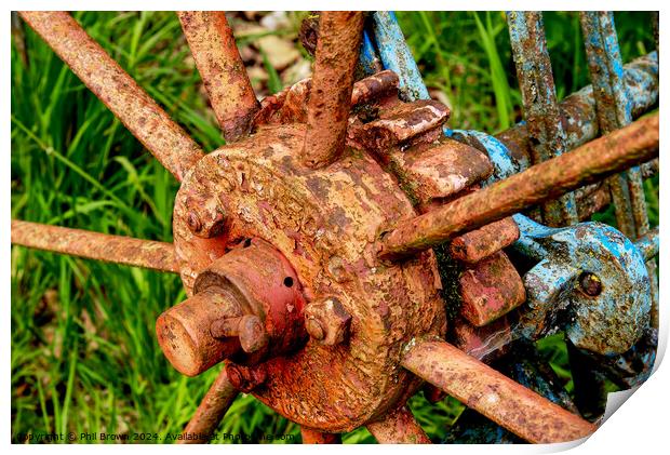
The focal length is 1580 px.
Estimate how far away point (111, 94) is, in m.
0.924
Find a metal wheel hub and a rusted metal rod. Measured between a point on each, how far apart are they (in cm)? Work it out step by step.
Metal wheel hub: at (322, 268), depth ≈ 79.1 cm
Rusted metal rod: at (526, 188), depth ≈ 70.0 cm
Offset in the image plane ≈ 9.9 cm
Depth offset = 79.1 - 70.0 = 9.1 cm
Distance = √(offset in the image plane² + depth offset²) = √(9.9² + 9.1²) = 13.4 cm
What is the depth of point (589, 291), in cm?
87.2
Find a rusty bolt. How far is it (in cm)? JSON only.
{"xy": [327, 321], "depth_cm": 78.3}
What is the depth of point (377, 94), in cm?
83.3
